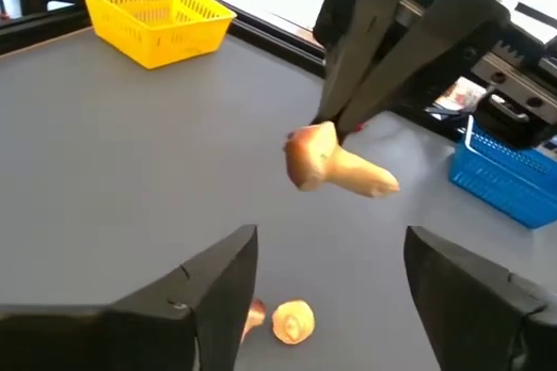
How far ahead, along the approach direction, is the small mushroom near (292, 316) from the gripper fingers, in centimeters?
8.7 cm

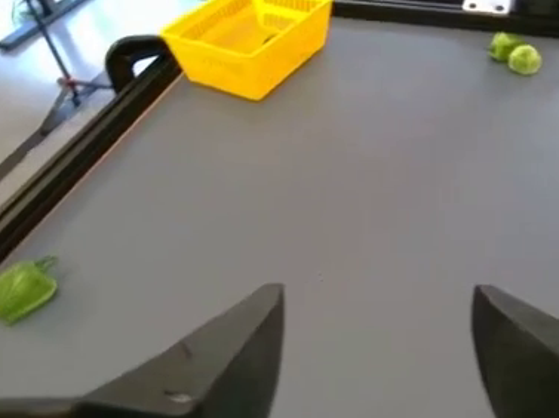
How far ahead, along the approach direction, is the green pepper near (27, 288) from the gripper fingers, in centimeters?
17.2 cm

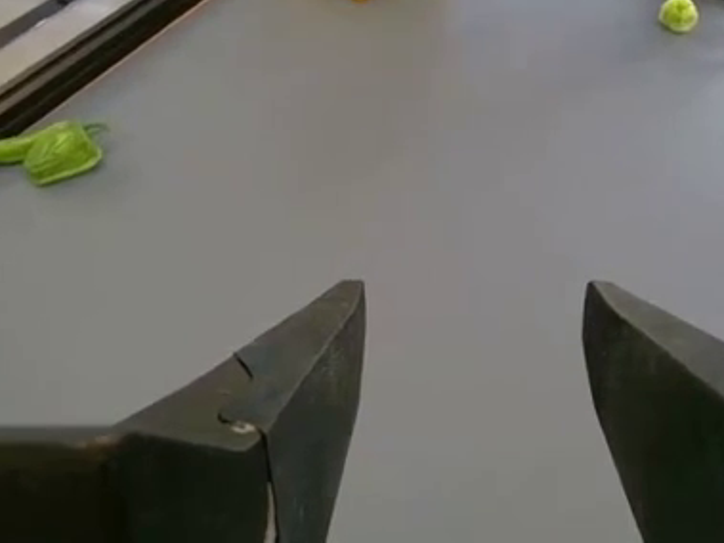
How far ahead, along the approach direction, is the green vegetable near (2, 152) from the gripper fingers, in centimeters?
23.3 cm

